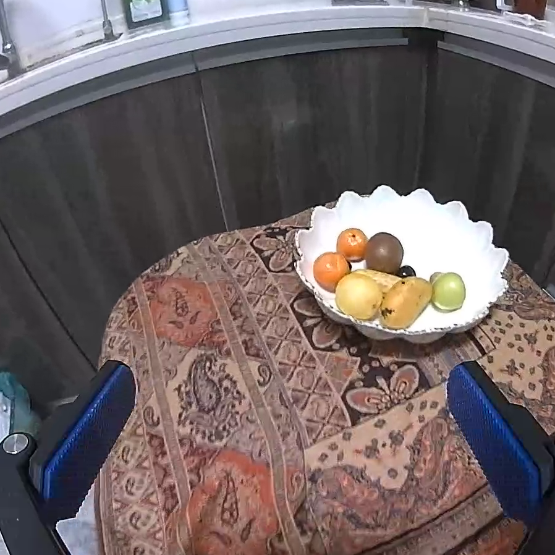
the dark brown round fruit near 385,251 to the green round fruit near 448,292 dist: 9.9 cm
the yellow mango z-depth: 42.6 cm
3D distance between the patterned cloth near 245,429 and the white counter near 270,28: 54.2 cm
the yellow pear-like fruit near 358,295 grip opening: 5.8 cm
